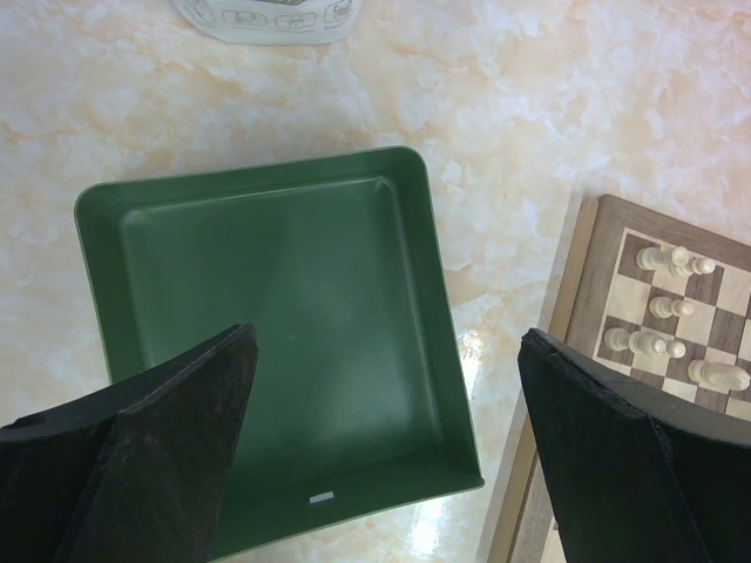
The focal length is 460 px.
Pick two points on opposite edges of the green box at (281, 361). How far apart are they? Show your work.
Actual span ~ 20.1 cm
Edges: (246, 169), (313, 529)
Span in the image = sqrt((313 - 246)**2 + (529 - 169)**2) = 366 px
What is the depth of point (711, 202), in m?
0.372
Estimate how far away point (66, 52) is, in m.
0.271
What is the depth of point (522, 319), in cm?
33.4
